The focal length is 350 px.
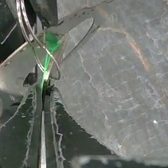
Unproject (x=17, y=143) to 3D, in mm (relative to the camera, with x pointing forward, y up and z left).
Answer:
(85, -15, 17)

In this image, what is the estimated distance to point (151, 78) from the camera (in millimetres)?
510

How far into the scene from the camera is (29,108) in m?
0.115

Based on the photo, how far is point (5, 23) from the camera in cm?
42.8

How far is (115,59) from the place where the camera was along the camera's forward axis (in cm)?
52.8

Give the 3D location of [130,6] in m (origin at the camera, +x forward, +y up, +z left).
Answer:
(0.571, 0.128, -0.076)

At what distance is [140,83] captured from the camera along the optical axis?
0.508 meters

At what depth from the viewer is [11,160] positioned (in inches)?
2.90

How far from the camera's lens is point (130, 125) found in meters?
0.480

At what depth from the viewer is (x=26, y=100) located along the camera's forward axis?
0.404ft

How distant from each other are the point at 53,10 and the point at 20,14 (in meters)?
0.013

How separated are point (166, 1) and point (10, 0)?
1.590 ft

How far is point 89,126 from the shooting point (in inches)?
19.01

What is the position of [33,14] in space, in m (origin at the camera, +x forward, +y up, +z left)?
(0.130, 0.027, 0.020)
